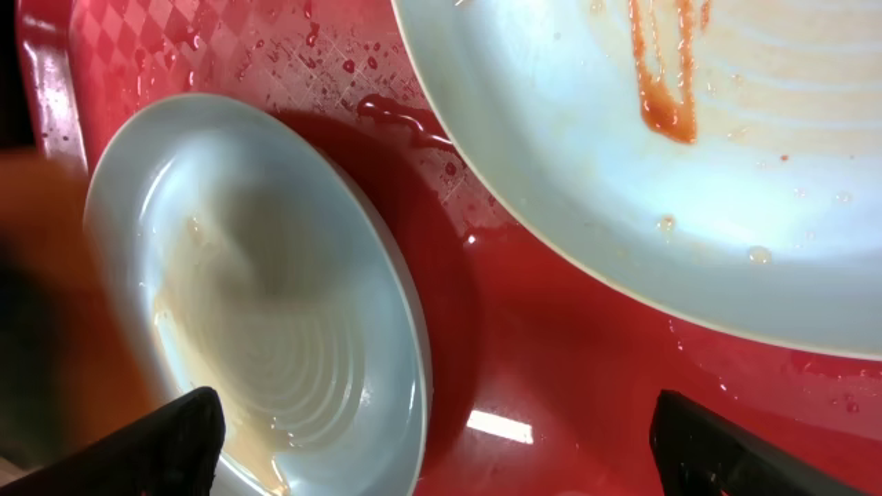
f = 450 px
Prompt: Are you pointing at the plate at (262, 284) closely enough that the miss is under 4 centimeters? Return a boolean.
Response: false

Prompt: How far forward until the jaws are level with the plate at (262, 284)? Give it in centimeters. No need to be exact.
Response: 9 centimeters from the fingertips.

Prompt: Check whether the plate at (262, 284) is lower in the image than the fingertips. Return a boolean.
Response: False.

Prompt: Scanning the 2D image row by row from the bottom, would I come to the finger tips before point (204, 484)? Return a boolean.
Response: False.

